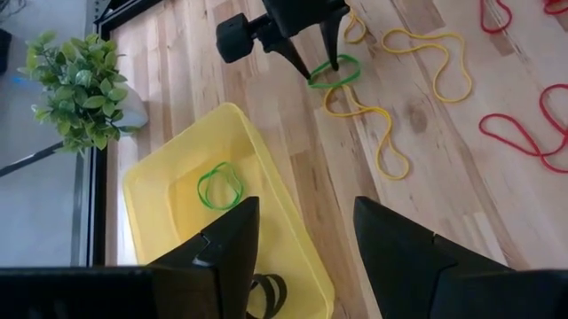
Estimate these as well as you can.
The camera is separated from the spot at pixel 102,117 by 38.5 cm.
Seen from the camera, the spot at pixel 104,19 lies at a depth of 57.8 cm.
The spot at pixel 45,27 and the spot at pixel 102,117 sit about 321.4 cm from each other.
